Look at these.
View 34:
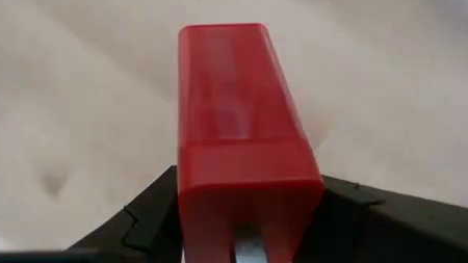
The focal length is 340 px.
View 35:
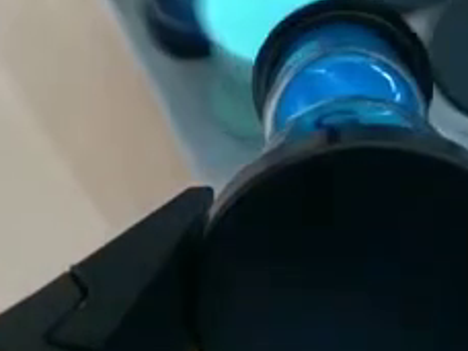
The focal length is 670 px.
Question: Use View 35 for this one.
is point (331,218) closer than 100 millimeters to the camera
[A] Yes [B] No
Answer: A

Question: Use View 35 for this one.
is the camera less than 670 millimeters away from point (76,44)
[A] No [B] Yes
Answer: B

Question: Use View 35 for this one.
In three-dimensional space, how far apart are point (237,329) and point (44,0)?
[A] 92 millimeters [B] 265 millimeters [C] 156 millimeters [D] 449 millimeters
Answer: B

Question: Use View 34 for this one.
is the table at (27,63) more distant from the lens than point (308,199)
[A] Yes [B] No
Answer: A

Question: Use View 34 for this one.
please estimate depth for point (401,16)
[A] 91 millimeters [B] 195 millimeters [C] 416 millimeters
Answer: B

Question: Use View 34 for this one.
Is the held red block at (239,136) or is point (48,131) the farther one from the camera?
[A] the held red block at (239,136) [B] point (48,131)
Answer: B

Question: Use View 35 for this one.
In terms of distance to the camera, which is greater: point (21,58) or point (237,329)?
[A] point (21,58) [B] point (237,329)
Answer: A

